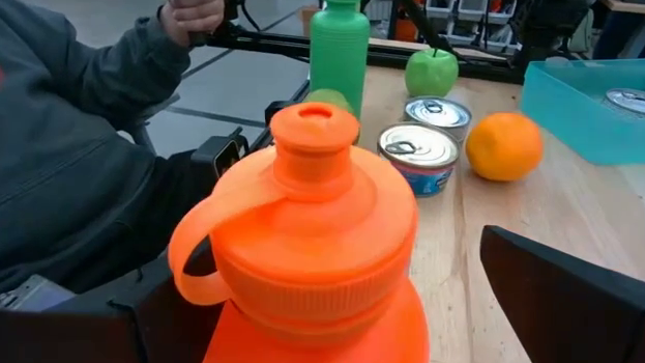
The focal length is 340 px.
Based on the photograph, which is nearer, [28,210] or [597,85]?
[28,210]

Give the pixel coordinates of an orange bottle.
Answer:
(314, 244)

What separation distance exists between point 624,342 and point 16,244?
19.18 inches

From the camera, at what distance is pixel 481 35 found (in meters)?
2.046

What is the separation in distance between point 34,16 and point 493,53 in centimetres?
76.6

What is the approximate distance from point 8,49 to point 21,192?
0.620ft

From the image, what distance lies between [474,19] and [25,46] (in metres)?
2.208

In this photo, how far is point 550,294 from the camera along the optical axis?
76mm

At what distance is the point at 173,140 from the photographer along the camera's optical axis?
1990 millimetres

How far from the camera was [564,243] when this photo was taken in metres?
0.303

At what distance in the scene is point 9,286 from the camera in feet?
1.192

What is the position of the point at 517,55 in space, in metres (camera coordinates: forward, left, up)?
(0.589, -0.346, 0.223)

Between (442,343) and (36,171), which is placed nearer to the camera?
(442,343)

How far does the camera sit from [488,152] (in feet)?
1.137

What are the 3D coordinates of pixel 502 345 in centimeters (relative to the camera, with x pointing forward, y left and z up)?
(22.8, -12.4, -11.3)

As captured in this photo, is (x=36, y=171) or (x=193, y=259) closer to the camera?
(x=193, y=259)

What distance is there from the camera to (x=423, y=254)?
0.289 m

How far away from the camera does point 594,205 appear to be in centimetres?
34.5
